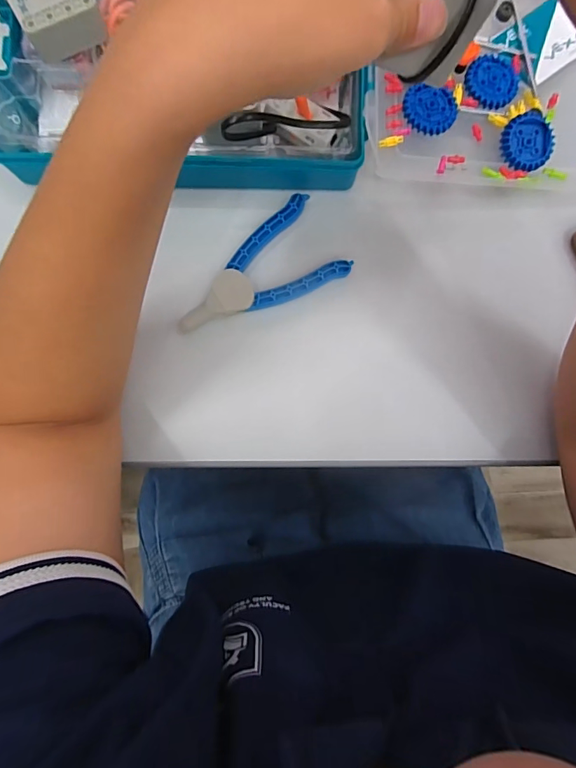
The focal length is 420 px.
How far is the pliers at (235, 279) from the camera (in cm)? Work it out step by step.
Opposite edges: (307, 195), (181, 331)
True size parallel to the image plane ≈ 14.0 cm
Size in the image = √((307 - 181)² + (331 - 195)²) = 185 px
Depth = focal length × true size / size in the image = 420 × 14.0 / 185 = 31.8 cm
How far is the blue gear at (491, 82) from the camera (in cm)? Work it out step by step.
Opposite edges: (491, 54), (491, 110)
True size parallel to the image plane ≈ 4.2 cm
Size in the image = 110 - 54 = 56 px
Depth = focal length × true size / size in the image = 420 × 4.2 / 56 = 31.5 cm
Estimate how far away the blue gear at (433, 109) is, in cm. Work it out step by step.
Opposite edges: (402, 109), (458, 110)
True size parallel to the image plane ≈ 4.1 cm
Size in the image = √((458 - 402)² + (110 - 109)²) = 56 px
Depth = focal length × true size / size in the image = 420 × 4.1 / 56 = 30.7 cm
